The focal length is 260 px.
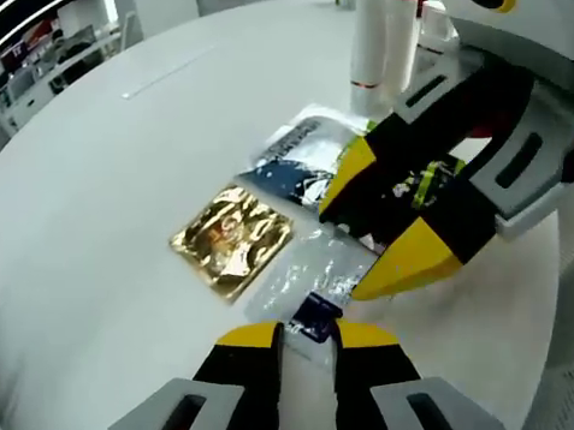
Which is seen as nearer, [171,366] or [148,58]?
[171,366]

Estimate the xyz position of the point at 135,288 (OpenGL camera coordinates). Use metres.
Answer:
(-0.102, -0.050, -0.144)

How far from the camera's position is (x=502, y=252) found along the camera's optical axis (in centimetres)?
13.3

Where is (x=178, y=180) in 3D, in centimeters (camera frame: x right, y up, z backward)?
(-9.0, 2.8, -19.8)

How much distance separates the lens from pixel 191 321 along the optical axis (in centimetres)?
13.1

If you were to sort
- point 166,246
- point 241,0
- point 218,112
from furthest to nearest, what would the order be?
point 241,0
point 218,112
point 166,246

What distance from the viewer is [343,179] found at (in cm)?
12.9

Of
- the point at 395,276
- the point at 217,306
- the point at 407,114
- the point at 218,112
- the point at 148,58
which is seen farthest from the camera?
the point at 148,58

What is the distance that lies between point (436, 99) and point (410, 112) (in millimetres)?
15

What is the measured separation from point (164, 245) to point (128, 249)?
0.03 meters

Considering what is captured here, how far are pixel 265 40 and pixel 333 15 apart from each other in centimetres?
36.6

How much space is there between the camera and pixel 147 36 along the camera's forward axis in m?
1.84

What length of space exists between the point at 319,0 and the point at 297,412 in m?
1.34

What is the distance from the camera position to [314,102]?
25.2 centimetres

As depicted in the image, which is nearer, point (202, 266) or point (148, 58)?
point (202, 266)

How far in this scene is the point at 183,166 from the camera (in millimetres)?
209

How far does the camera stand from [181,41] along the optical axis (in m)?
0.53

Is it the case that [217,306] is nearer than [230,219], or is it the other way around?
[217,306]

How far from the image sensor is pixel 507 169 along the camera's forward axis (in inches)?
2.49

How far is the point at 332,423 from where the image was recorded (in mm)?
93

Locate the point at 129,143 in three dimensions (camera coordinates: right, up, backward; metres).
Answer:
(-0.182, 0.079, -0.244)

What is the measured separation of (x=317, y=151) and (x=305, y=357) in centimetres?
14.8

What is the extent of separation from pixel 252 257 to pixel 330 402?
0.10 meters
